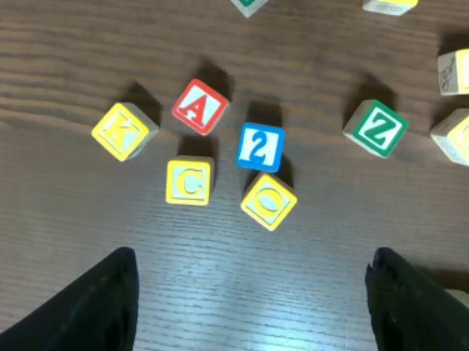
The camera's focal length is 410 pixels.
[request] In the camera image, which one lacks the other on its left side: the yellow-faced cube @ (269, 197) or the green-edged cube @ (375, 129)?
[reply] the yellow-faced cube
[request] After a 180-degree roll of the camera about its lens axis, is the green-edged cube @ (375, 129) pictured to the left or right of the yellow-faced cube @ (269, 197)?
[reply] left
